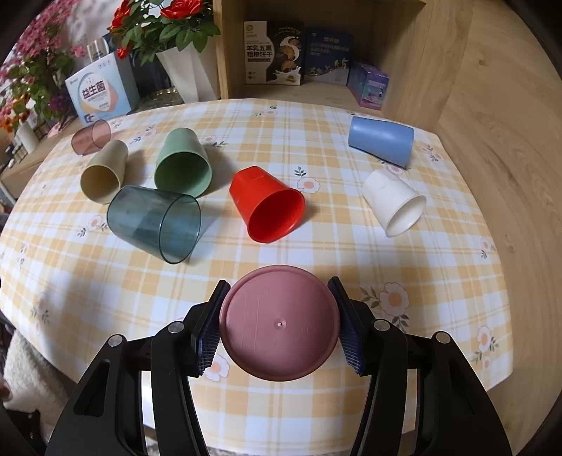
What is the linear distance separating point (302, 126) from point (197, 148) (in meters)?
0.221

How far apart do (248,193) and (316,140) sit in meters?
0.211

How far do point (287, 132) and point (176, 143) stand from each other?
0.203 m

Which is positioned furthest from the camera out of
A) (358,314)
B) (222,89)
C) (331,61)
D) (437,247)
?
(331,61)

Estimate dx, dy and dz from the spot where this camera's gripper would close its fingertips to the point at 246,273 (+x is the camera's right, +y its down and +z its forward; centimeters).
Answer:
(-3.3, 0.3, 8.4)

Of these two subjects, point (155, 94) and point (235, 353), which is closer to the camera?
point (235, 353)

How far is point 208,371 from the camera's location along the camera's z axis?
0.158 metres

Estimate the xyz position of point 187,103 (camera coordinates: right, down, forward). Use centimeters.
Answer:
(-24.1, -34.6, 46.9)

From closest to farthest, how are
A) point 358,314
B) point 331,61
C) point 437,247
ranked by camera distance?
point 358,314
point 437,247
point 331,61

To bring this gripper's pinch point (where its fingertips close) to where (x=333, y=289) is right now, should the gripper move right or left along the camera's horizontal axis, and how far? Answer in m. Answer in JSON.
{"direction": "right", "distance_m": 0.027}

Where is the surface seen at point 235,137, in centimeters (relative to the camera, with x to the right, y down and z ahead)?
(-7.2, -16.4, 34.3)

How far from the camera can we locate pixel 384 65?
0.419m

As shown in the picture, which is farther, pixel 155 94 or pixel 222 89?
pixel 155 94

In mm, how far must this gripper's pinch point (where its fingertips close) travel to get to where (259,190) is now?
102

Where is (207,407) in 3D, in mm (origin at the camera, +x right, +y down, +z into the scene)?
(-62, 154, 139)

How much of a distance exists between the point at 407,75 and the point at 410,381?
0.568 m

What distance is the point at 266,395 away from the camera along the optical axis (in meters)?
0.149

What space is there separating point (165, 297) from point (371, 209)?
25.6 centimetres

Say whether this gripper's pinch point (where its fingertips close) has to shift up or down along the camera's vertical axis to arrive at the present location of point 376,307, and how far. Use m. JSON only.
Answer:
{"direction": "down", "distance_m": 0.039}

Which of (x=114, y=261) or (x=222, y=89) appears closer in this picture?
(x=114, y=261)

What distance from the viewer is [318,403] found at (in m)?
0.145

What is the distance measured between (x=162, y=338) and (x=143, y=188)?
18.6 cm

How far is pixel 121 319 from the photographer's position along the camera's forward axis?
0.174 metres

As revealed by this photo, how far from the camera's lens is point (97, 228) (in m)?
0.235

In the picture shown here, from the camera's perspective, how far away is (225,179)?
284 millimetres

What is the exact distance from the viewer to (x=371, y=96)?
1.551ft

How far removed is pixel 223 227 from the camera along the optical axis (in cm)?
24.1
